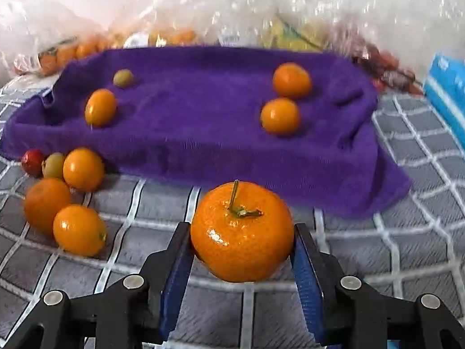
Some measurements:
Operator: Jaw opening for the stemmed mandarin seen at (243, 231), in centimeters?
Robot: Approximately 4.1 cm.
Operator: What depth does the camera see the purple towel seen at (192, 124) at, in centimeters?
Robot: It's roughly 25.3 cm from the lens.
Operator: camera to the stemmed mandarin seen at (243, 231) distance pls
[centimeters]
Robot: Around 10.0 cm.
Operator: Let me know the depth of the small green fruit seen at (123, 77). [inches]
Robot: Maybe 12.1 in.
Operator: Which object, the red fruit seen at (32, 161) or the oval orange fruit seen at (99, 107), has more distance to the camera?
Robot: My answer is the oval orange fruit.
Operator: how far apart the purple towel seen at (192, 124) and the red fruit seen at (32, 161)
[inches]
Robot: Around 6.1 in, point to point.
